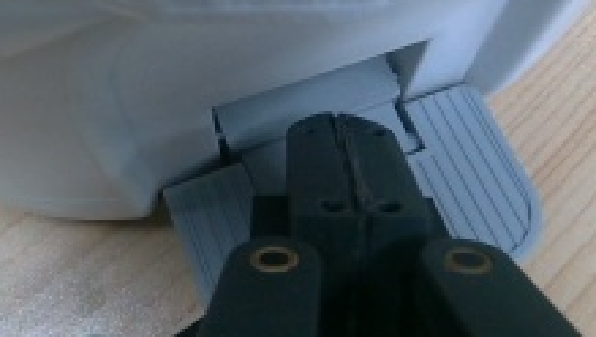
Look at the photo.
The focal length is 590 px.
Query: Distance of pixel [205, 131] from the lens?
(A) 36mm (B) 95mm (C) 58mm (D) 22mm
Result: (B) 95mm
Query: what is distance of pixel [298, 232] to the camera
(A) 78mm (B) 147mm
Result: (A) 78mm
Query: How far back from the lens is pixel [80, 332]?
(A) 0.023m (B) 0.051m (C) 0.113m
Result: (C) 0.113m
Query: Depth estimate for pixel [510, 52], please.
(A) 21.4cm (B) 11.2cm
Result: (B) 11.2cm
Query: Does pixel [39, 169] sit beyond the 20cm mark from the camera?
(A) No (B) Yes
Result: (A) No
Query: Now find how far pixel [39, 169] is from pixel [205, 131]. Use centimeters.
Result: 2.6cm
